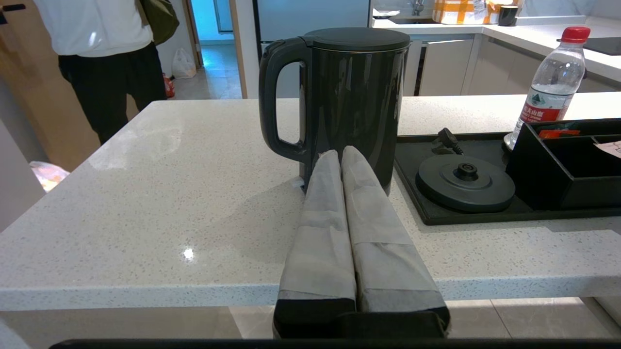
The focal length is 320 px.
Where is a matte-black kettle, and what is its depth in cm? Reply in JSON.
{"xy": [351, 102], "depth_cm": 37.0}
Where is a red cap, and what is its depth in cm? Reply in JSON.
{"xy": [575, 35], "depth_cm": 47.4}
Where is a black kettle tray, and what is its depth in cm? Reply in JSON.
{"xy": [437, 214], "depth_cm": 45.3}
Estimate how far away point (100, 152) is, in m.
0.625
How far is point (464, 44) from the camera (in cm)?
203.1
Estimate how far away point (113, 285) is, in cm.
36.7
